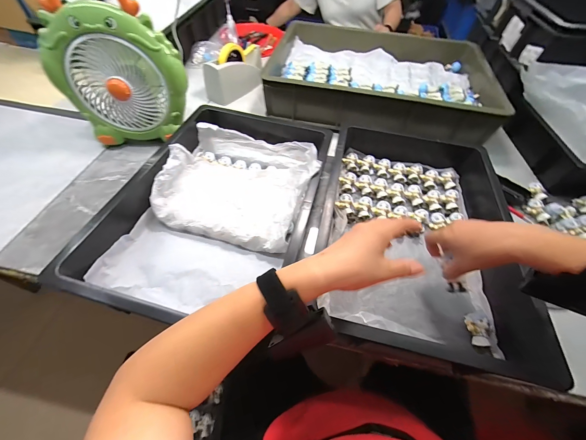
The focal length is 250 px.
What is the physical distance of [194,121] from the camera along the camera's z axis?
0.521 metres

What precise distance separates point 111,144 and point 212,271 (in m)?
0.407

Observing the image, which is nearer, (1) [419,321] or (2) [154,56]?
(1) [419,321]

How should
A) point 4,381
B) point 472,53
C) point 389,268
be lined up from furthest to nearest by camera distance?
point 4,381, point 472,53, point 389,268

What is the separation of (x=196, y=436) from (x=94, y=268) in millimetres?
566

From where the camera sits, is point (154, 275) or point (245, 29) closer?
point (154, 275)

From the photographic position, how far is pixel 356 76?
72.5cm

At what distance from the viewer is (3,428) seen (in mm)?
1033

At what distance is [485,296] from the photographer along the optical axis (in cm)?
40.2

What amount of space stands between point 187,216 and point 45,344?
1.400m

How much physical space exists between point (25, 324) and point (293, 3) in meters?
1.980

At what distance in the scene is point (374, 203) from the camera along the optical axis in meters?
0.514

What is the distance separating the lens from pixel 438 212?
48.9 cm

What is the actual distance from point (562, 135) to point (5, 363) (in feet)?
6.810

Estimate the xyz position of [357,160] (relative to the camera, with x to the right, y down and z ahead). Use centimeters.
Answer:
(14.7, -13.5, 57.1)

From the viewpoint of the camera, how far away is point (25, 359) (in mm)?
1145

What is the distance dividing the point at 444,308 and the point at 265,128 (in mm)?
499

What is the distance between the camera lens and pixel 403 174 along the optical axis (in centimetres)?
55.5

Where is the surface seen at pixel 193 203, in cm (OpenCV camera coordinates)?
(-17.8, -3.0, 44.7)

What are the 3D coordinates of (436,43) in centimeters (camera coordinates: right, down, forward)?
(40.9, -50.1, 71.0)

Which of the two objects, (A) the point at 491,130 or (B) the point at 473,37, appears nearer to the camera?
(A) the point at 491,130

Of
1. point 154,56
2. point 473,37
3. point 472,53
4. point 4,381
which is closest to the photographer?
point 154,56

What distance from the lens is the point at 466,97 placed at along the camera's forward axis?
0.633 metres
